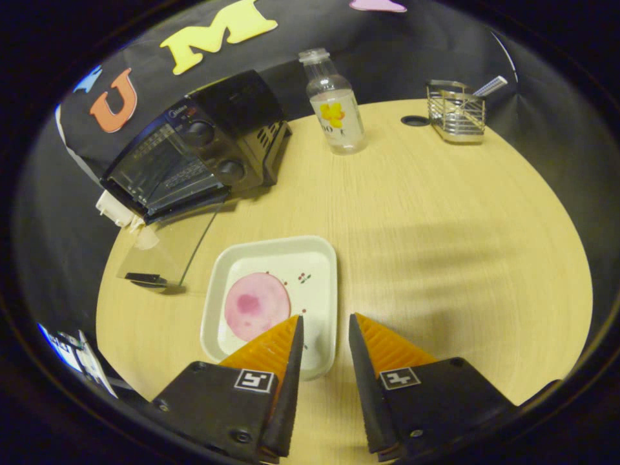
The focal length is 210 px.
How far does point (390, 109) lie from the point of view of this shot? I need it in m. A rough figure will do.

0.36m or so.

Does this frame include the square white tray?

yes

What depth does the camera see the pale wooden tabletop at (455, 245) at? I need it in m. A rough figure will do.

That's 0.15m.

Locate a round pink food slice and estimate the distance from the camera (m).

(258, 305), 0.19m

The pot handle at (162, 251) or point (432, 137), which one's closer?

The camera can't see the pot handle from here.

